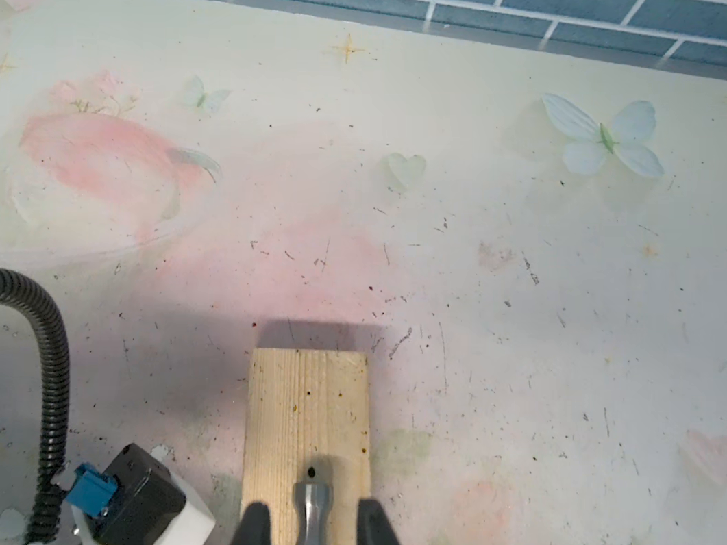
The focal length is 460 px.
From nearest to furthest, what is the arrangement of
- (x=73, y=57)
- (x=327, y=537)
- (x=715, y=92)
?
1. (x=327, y=537)
2. (x=73, y=57)
3. (x=715, y=92)

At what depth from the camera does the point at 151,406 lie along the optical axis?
318mm

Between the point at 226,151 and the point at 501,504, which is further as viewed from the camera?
the point at 226,151

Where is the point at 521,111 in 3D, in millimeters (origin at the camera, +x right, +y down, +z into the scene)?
(146, -142, 458)

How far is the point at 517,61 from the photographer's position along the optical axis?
1.570 feet

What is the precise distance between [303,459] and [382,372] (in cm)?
9.2

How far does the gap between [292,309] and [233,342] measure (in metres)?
0.051

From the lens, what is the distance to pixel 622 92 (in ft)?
1.585

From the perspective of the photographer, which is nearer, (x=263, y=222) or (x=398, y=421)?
(x=398, y=421)

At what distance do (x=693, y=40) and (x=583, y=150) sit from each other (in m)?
0.186

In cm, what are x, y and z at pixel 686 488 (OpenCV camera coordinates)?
(22.3, 14.1, 36.3)

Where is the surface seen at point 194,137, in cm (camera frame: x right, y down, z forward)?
(-15.3, -11.4, 39.7)

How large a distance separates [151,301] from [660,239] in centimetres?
42.7

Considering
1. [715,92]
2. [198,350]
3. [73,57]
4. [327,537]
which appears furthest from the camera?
[715,92]

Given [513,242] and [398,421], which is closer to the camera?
[398,421]

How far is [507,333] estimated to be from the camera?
1.246 ft

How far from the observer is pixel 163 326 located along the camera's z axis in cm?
33.7

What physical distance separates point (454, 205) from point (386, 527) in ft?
1.113

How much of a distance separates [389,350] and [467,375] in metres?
0.060

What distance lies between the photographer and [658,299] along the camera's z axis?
411 millimetres

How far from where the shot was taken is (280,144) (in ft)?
1.338

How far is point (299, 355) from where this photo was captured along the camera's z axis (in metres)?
0.309

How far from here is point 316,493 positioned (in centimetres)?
27.5
